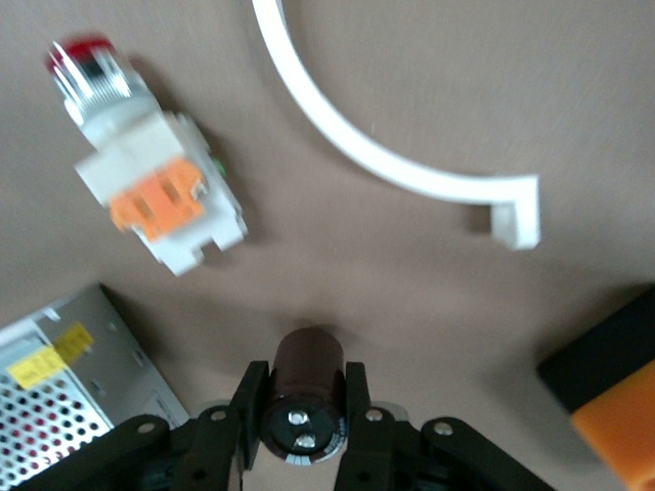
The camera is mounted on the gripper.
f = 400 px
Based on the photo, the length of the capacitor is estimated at 5 cm.
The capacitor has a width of 3 cm.
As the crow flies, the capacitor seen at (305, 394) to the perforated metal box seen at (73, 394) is 9 cm.
